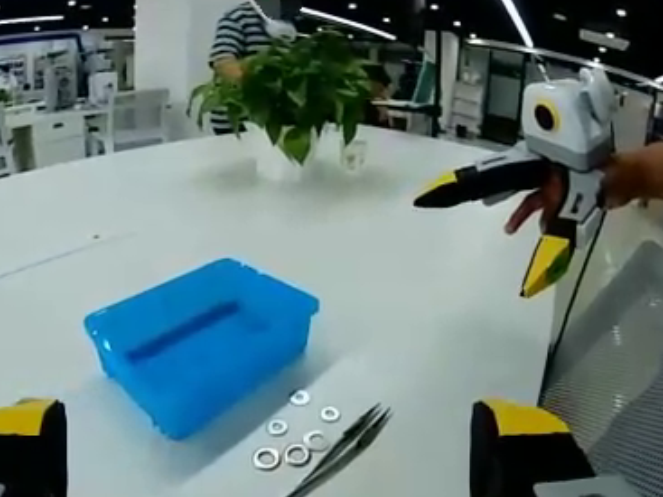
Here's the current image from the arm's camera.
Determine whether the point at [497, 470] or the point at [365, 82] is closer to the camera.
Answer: the point at [497, 470]
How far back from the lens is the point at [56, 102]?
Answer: 242.5 cm
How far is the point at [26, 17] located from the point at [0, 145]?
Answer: 394.5 cm
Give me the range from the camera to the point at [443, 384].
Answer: 32.0 cm
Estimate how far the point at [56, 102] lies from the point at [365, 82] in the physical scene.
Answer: 302.0 cm
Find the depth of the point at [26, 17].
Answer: 344.1 cm
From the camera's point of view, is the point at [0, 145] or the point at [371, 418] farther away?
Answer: the point at [0, 145]
